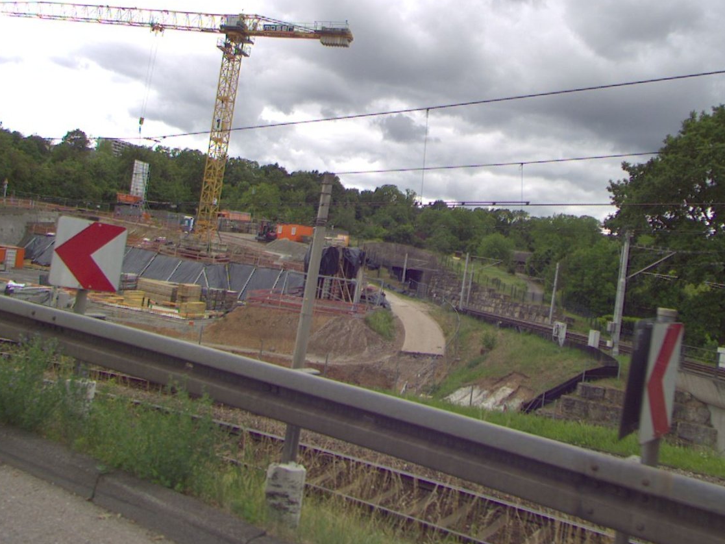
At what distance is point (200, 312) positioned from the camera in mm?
51297

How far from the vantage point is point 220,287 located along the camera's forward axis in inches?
2823

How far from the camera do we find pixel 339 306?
55496 mm

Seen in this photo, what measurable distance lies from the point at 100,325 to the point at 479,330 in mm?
28055

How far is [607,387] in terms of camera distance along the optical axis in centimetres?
2932

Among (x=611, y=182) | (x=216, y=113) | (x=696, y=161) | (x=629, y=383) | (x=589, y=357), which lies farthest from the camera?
(x=216, y=113)

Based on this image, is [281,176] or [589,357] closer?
[281,176]

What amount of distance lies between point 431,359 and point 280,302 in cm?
1227

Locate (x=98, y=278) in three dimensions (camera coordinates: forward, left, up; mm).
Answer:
(4892, 1972, -41)

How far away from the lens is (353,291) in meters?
58.9

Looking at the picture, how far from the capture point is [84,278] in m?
4.82

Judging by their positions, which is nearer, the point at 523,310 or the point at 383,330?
the point at 383,330

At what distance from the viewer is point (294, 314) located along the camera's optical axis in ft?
159

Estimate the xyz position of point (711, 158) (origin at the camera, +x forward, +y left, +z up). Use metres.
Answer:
(41.04, -22.98, 7.21)

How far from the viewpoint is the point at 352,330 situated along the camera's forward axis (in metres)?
47.6

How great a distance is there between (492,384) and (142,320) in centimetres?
2639

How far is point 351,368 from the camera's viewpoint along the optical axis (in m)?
43.9

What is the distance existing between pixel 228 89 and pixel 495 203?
75.1 m

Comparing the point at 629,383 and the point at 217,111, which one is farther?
the point at 217,111

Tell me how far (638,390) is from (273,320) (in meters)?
27.0

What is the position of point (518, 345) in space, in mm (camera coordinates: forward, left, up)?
(39428, -9659, -4375)

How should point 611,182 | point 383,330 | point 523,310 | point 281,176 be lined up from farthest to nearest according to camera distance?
point 523,310 > point 611,182 > point 383,330 > point 281,176

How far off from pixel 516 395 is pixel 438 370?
32.6ft
